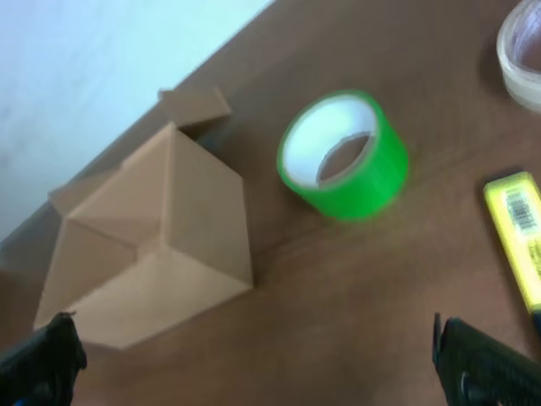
Question: Answer this for the image: the point at [263, 250] closer to the camera than the point at [95, 61]? Yes or no?
Answer: yes

Question: What depth does the camera see the point at [250, 100] at (centimeters)?
Answer: 45.0

Question: Would you say the point at [159, 137] lies more than 63 centimetres from where the camera is? Yes or no?
Answer: no

Question: How far away from the viewer does the point at [6, 183] sit (centimeters)?
Answer: 77.0

Question: 20 centimetres — is the point at [249, 305] closer than that to the camera? Yes or no?
Answer: no

Question: Let me know the depth of the point at [310, 170]. Measure in centimeters.
Answer: 32.6

